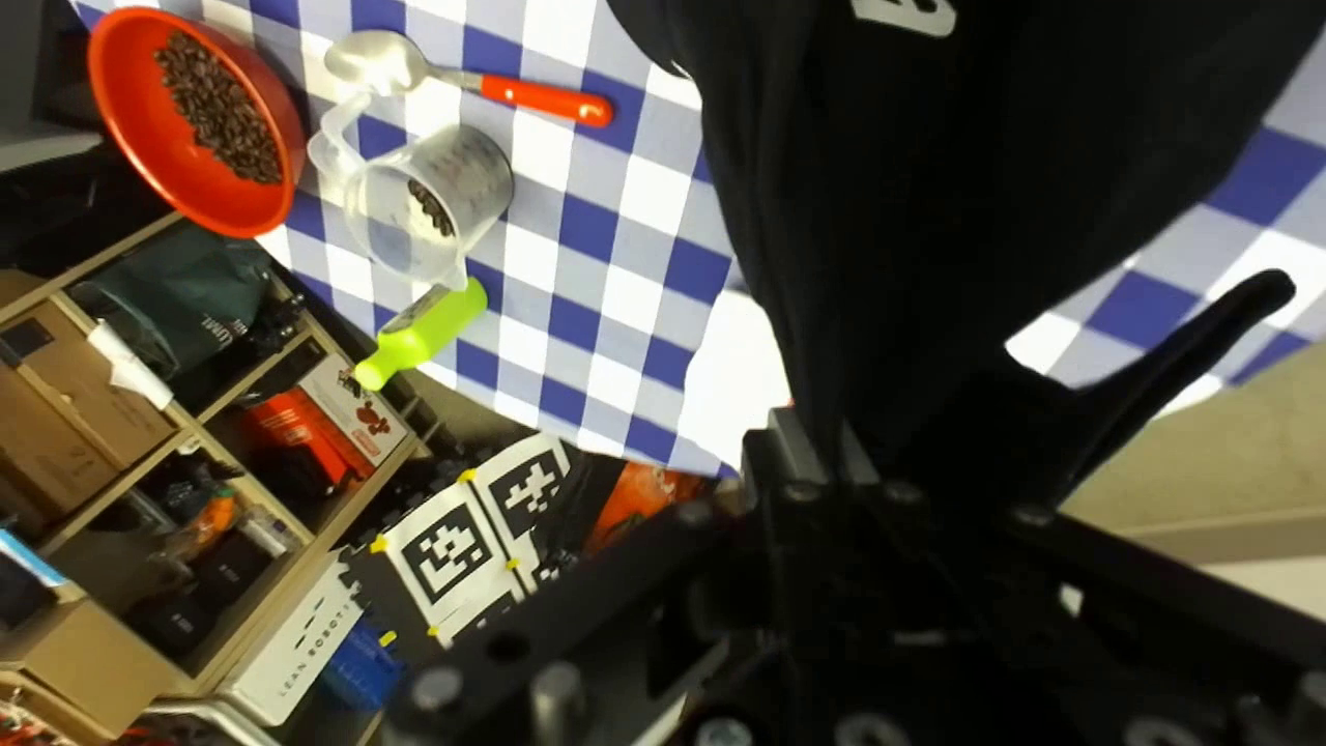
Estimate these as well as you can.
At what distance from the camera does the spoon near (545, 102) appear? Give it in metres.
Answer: 0.46
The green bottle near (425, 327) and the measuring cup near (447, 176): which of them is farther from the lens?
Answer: green bottle
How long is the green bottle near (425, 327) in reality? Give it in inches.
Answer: 5
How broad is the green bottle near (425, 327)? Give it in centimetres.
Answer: 4
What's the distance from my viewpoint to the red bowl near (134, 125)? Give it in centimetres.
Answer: 56
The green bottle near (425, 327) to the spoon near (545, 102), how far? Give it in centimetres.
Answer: 18
